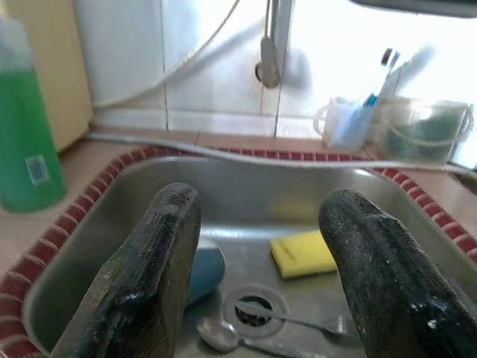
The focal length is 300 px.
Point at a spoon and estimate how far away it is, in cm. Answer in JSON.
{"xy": [224, 338], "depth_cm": 34.7}
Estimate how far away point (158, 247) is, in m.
0.07
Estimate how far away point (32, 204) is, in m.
0.29
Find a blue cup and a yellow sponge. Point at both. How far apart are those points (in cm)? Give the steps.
Blue cup: at (205, 272), depth ≈ 37.3 cm
Yellow sponge: at (302, 254), depth ≈ 45.6 cm
Offset in the image plane ≈ 13.7 cm
Depth offset = 45.6 - 37.3 = 8.3 cm
Distance = √(offset in the image plane² + depth offset²) = √(13.7² + 8.3²) = 16.0 cm
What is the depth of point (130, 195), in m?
0.40
